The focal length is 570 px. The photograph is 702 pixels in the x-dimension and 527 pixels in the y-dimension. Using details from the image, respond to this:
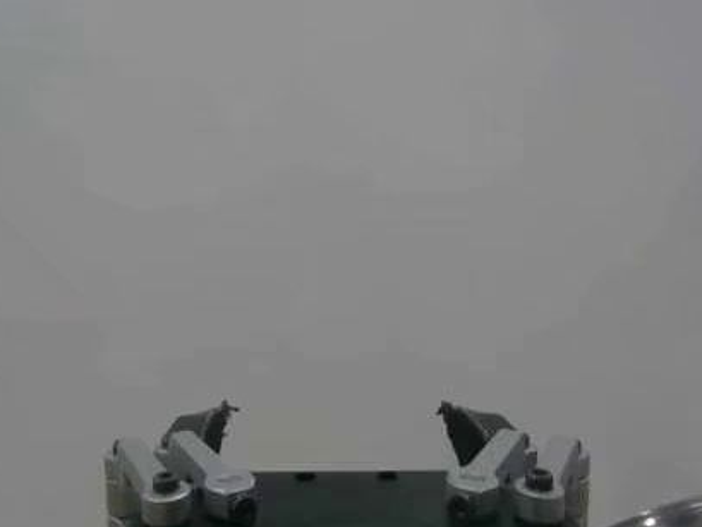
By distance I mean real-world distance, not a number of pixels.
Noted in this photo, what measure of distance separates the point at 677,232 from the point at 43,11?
3.013 feet

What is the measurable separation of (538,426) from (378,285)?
10.46 inches

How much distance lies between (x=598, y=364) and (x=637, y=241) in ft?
0.63

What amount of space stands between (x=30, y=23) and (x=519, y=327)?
75.9 centimetres

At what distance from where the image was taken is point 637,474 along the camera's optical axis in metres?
0.71

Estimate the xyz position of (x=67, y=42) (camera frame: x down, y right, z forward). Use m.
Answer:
(-0.295, -0.379, 0.733)

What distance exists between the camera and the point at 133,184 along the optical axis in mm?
730

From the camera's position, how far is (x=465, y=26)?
0.84 meters

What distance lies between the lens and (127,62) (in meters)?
0.75

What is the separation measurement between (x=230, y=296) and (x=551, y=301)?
0.42 m

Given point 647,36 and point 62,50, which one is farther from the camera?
point 647,36

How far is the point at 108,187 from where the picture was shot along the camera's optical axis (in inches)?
28.51

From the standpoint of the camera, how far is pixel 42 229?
0.70 meters

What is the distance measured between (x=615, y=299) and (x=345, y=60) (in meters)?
0.49

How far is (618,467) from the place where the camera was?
2.330 feet

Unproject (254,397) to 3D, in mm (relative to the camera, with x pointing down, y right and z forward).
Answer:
(167, -121, 691)

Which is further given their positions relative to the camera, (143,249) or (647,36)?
(647,36)

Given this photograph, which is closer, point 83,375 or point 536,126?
point 83,375

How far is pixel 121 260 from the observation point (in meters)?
0.71

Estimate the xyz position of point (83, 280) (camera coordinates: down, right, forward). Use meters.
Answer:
(0.022, -0.344, 0.698)

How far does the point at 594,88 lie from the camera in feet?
2.81
